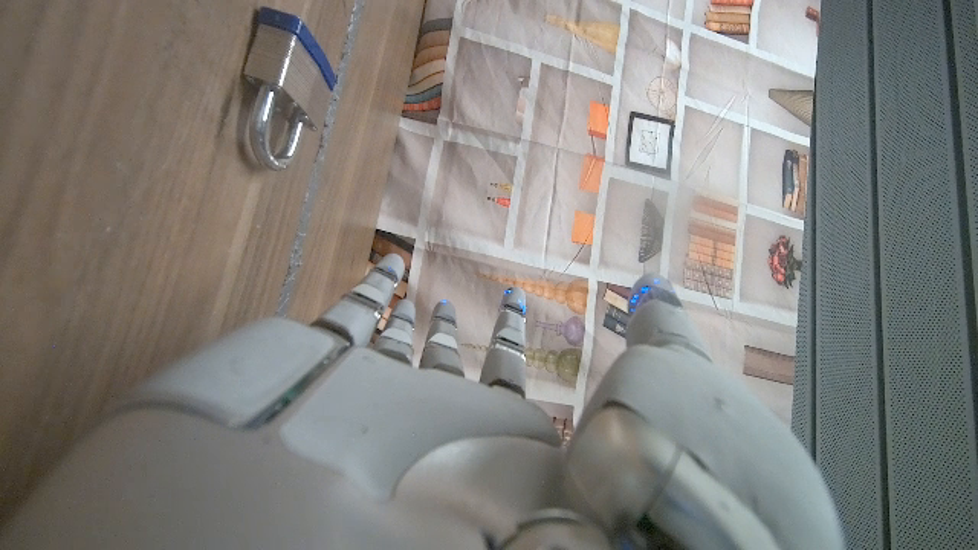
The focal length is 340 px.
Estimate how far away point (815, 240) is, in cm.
130.3
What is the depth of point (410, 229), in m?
0.567
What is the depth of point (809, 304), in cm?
128.1
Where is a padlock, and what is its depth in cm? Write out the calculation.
Location: (286, 67)
Edge pixels: (257, 85), (328, 103)
Span in the image = sqrt((328 - 257)^2 + (103 - 85)^2) = 73 px
Physical span ≈ 4.3 cm
Distance = focal length * physical span / span in the image = 340 * 4.3 / 73 = 20.0 cm
